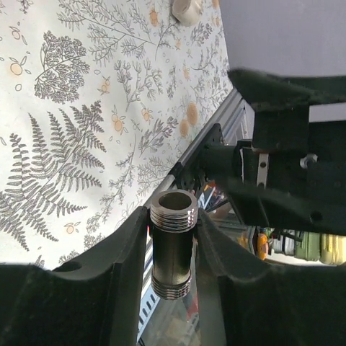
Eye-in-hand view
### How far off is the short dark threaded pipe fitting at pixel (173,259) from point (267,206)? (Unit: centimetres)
11.8 centimetres

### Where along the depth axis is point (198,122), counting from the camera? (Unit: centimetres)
50.4 centimetres

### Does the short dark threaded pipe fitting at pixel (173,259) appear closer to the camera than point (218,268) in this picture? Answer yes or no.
No

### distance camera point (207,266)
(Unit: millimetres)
78 millimetres

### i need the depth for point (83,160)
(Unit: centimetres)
27.5 centimetres

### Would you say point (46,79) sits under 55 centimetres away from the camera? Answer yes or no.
Yes

